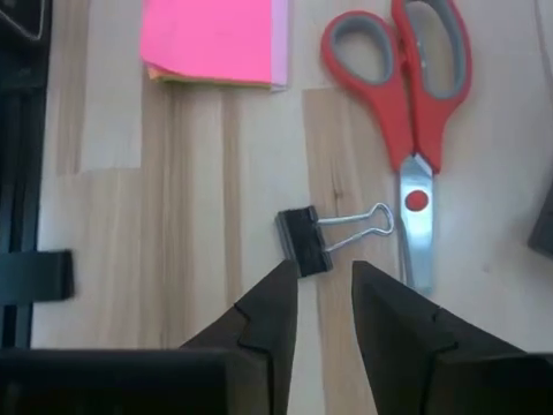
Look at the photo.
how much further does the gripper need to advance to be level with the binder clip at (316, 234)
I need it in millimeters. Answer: 70
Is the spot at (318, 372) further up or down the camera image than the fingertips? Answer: Down
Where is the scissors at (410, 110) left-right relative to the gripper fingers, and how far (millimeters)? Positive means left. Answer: -53
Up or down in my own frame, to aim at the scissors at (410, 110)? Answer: up
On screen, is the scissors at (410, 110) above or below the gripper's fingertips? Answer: Above
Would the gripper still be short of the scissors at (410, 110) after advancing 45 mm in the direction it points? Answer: Yes
